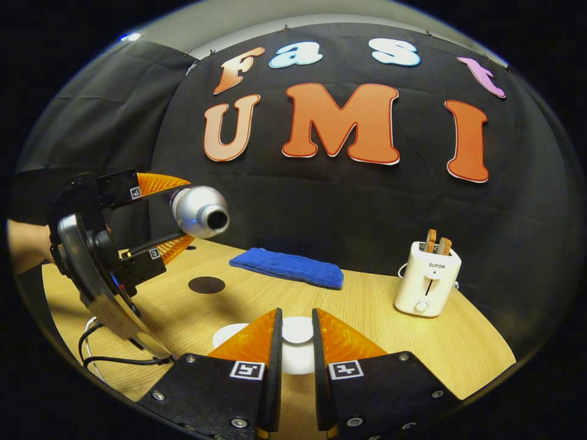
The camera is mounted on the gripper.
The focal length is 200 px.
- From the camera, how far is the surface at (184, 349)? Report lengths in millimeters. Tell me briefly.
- Looks like 194 millimetres.
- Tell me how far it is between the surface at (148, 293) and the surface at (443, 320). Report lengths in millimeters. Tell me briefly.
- Best guess: 665 millimetres.
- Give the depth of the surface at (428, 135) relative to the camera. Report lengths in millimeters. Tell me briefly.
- Approximately 382 millimetres.
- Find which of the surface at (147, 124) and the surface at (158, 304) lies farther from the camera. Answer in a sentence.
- The surface at (147, 124) is the farther one.
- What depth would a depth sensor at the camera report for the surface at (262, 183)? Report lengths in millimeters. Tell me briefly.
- About 648 millimetres from the camera.
